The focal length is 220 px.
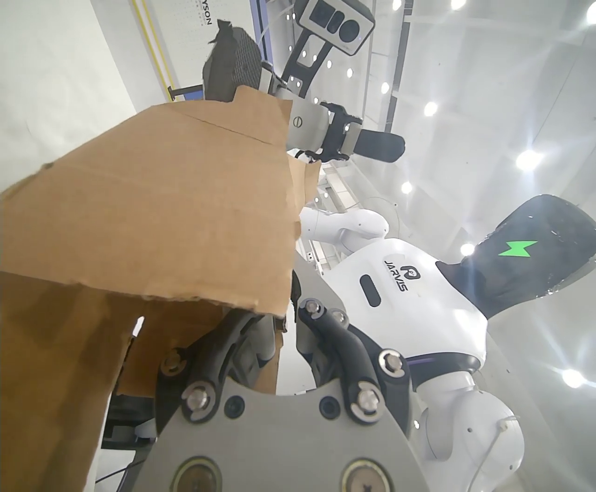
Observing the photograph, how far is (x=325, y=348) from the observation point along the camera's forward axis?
0.257ft

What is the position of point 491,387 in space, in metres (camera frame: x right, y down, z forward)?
(3.788, 2.520, 3.763)

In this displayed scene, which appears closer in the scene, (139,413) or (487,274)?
(487,274)

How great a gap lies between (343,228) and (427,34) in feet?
17.47

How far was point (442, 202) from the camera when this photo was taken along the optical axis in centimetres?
426.0

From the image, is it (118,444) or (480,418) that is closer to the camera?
(480,418)

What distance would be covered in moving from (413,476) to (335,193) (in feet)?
20.56

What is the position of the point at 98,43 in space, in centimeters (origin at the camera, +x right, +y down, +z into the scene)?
(-37.4, -41.6, 39.7)

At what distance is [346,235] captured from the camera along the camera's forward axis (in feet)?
2.03

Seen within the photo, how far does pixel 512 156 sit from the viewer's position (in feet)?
10.17

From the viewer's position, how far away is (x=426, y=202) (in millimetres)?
4621

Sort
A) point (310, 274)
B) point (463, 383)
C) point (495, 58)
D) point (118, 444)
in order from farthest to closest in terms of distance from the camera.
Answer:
point (495, 58) → point (118, 444) → point (463, 383) → point (310, 274)

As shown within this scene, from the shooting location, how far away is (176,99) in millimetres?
2479

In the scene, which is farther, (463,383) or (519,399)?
(519,399)

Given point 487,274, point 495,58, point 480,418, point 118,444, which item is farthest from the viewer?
point 495,58

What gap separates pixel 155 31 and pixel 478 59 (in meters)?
4.42

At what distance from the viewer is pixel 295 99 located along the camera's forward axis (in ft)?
0.59

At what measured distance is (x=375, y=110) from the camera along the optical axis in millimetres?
5204

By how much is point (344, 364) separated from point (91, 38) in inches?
26.18

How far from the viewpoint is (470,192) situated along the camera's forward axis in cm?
379.3

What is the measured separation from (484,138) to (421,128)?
4.004 ft

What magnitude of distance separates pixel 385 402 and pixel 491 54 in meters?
5.02

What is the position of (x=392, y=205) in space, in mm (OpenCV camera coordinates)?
(2617, -1092, 5359)
